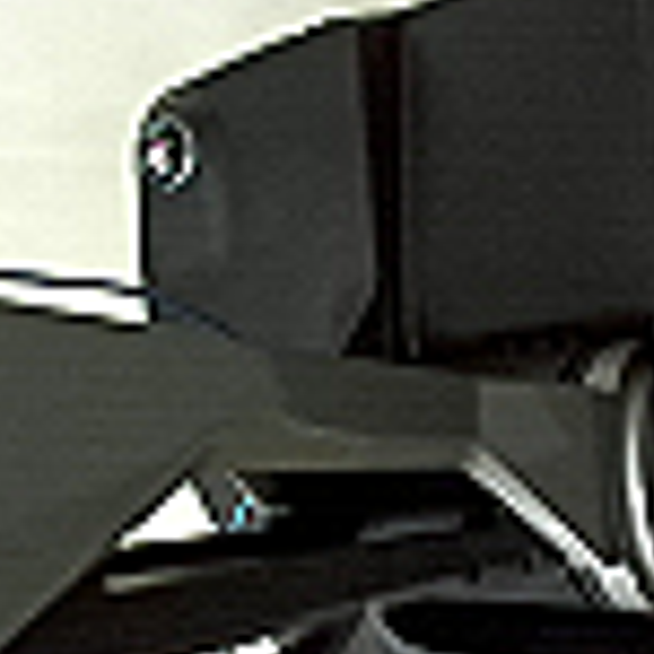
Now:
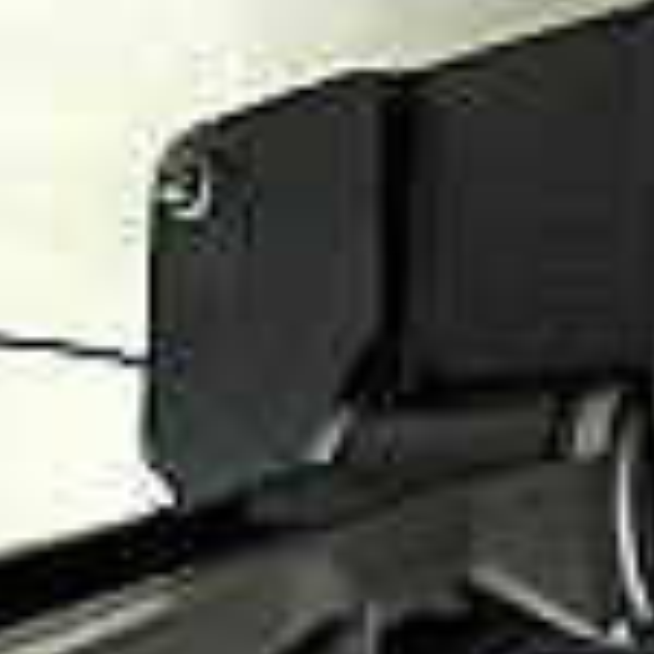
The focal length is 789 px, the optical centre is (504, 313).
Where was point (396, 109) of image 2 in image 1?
[379, 58]
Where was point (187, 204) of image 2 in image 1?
[171, 172]
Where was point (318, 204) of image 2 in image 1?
[305, 164]
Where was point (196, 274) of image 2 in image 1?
[186, 247]
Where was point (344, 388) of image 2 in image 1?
[345, 355]
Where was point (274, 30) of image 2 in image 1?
out of view
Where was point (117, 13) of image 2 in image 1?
out of view
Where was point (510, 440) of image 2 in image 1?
hidden
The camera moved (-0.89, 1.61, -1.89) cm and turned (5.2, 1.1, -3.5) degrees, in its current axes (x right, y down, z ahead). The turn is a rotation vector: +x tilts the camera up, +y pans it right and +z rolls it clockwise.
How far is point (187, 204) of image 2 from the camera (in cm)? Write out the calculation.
Match in image 1: (171, 172)
Lens distortion: small
Without the rotation = (171, 172) rotated by (-5.2, -1.1, 3.5) degrees = (165, 224)
Parallax in x = 165 - 187 = -22 px
Pixels from centre = 165 - 504 = -339 px
Depth = (focal length * move right - pixels from centre * move ahead) / parallax = (789 * (-0.89) - (-339) * (-1.89)) / (-22) = (-702.21 - 640.71) / (-22) = -1342.92 / (-22) = 61.0 cm
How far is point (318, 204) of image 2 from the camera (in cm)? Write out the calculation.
Match in image 1: (305, 164)
Lens distortion: small
Without the rotation = (305, 164) rotated by (-5.2, -1.1, 3.5) degrees = (299, 224)
Parallax in y = 224 - 204 = 20 px
Pixels from centre = 224 - 313 = -89 px
Depth = (focal length * move down - pixels from centre * move ahead) / parallax = (789 * 1.61 - (-89) * (-1.89)) / 20 = (1270.29 - 168.21) / 20 = 1102.08 / 20 = 55.1 cm
